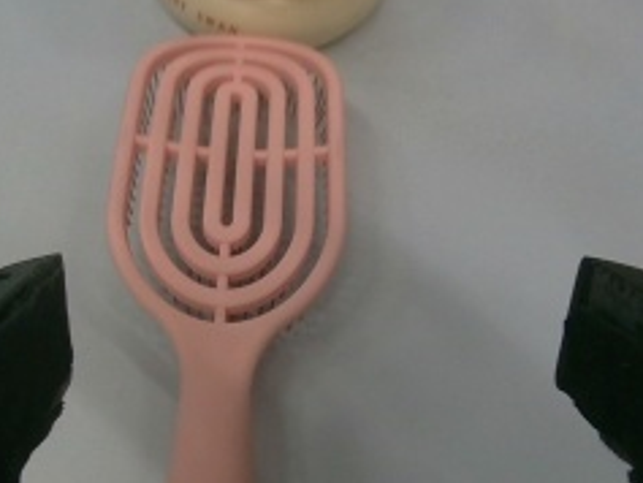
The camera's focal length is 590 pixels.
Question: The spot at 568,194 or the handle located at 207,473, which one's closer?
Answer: the handle located at 207,473

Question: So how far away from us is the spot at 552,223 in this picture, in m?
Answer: 0.229 m

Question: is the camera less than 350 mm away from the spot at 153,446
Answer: yes

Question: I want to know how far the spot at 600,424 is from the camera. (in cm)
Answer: 8.7 cm

